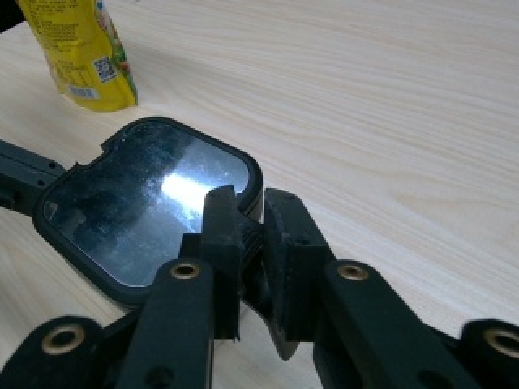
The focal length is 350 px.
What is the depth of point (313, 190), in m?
0.24
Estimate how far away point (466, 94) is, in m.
0.28
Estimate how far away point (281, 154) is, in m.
0.26
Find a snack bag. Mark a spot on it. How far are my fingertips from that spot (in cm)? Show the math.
Where the fingertips would meet: at (246, 214), depth ≈ 11.2 cm
Snack bag: at (72, 26), depth ≈ 25.8 cm
Forward = object depth - fingertip depth = 25.8 - 11.2 = 14.6 cm
Right of the fingertips ≈ -11.7 cm
Down from the fingertips ≈ -13.0 cm
Distance = sqrt(forward^2 + right^2 + down^2) = sqrt(14.6^2 + (-11.7)^2 + (-13.0)^2) = 22.8 cm
